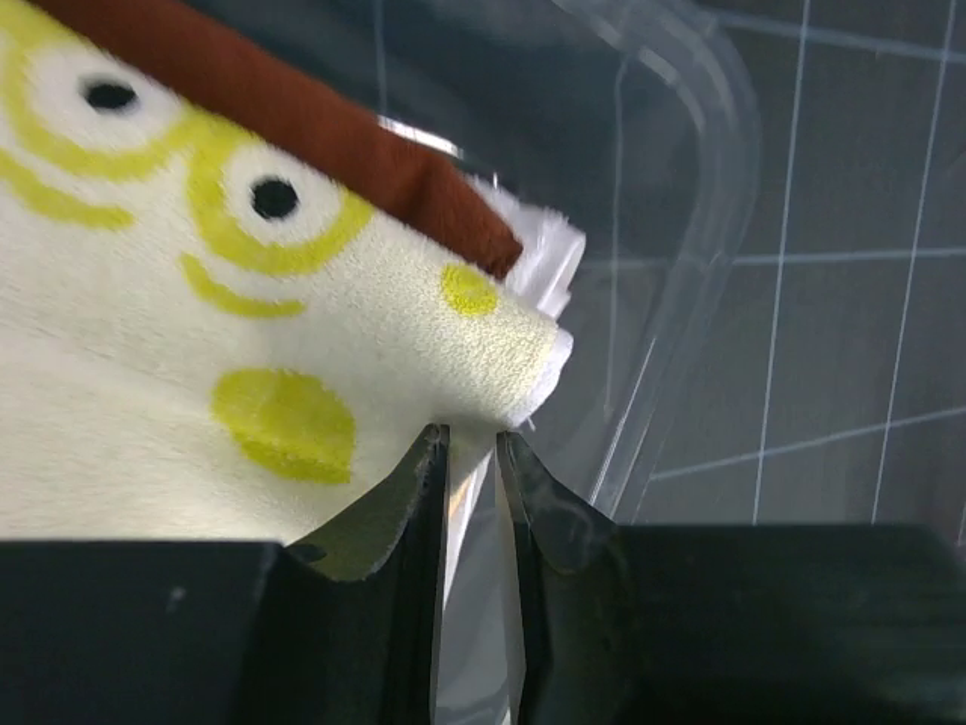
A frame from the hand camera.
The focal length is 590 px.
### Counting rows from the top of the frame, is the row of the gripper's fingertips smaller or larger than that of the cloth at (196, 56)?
larger

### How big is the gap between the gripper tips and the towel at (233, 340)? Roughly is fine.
0.06 m

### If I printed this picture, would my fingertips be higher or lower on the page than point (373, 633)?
higher

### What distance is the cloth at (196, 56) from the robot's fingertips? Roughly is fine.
0.11 m

